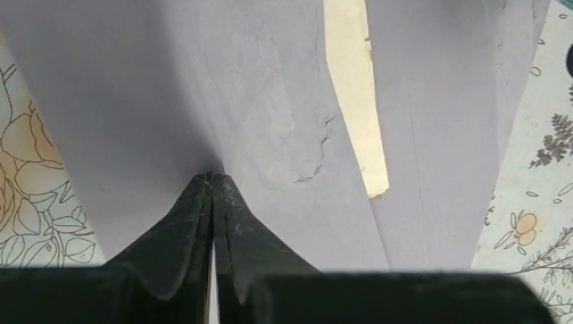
What's the depth to the letter @ [355, 50], in millimeters? Just the number.
152
How far apart, point to point, are the letter @ [355, 50] and the envelope @ [111, 16], in millimeters? Just the number.
73
What's the depth to the envelope @ [111, 16], in millimeters? Just the number.
119
Is the spot at [240, 221] less than 50 mm out from the lens?
no
Figure out whether the spot at [489, 226] or the spot at [370, 60] is nearer the camera.
spot at [370, 60]
So is the spot at [238, 154] further from the camera than 220 mm, would you say?
no
From this vantage point, how far off is the spot at [481, 225], in millimeters? Just the number.
208
Which one is deeper in the image, the spot at [533, 35] or the spot at [116, 172]?
spot at [533, 35]
